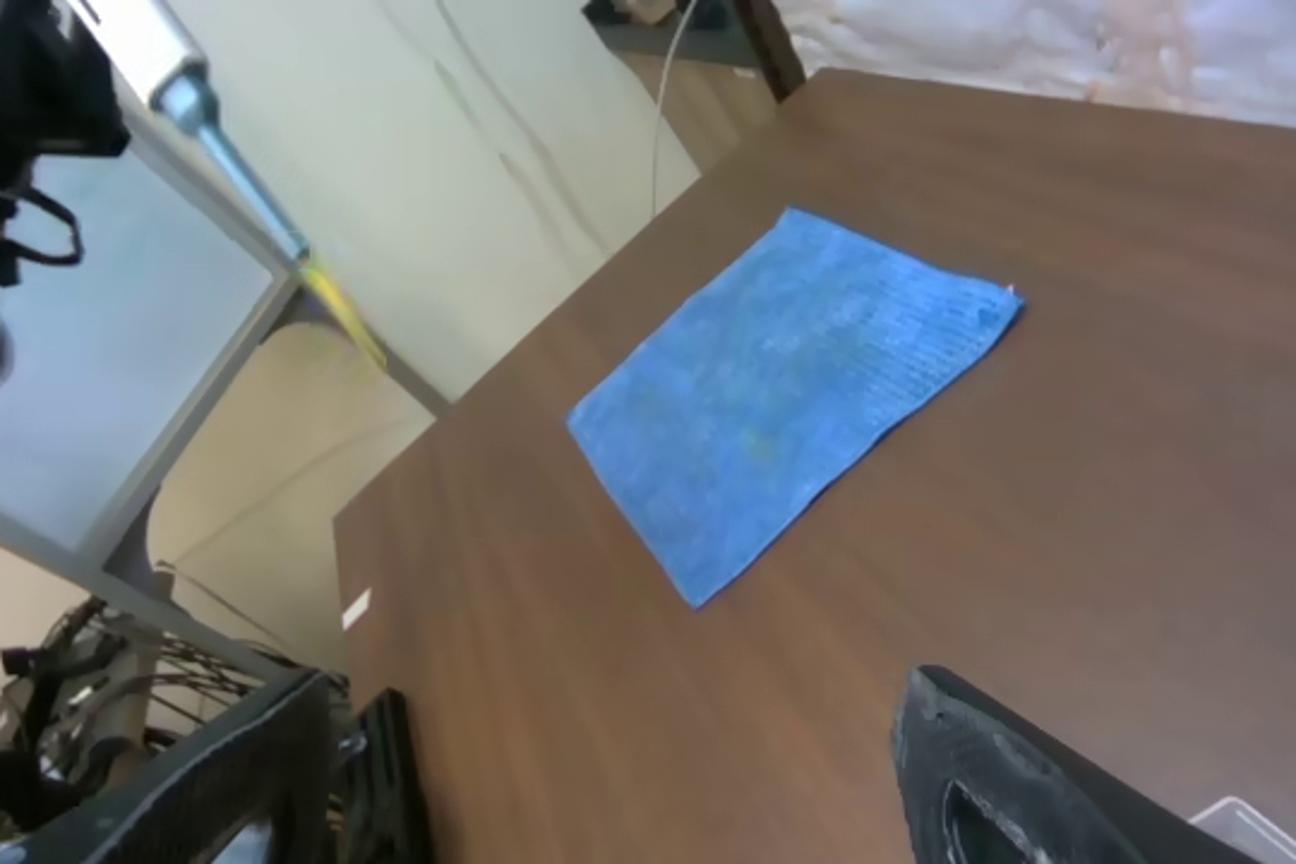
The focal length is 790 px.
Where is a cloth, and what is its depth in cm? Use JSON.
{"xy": [826, 334], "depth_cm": 62.8}
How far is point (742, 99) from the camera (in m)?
1.294
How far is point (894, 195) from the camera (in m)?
0.688
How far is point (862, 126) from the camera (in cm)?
78.6
